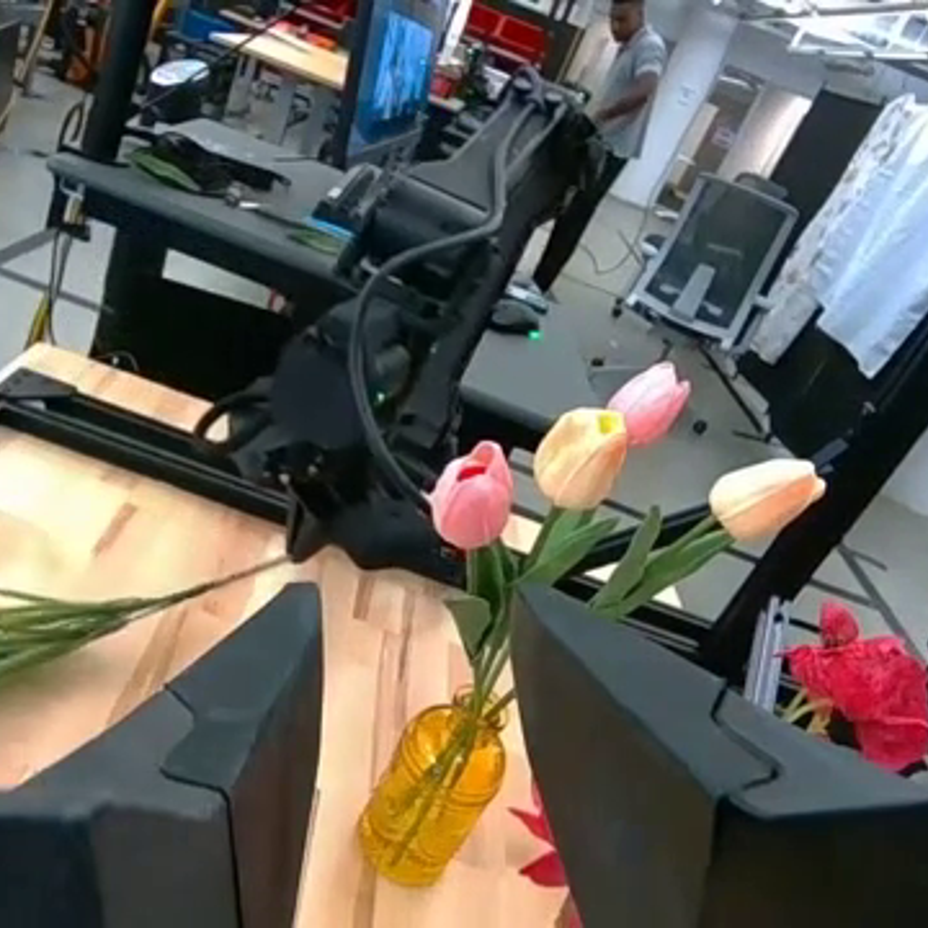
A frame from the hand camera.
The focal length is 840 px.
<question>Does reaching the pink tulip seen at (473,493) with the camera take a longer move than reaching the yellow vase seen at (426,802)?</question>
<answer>no</answer>
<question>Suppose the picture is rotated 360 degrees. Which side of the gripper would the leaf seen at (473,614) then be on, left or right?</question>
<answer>right</answer>
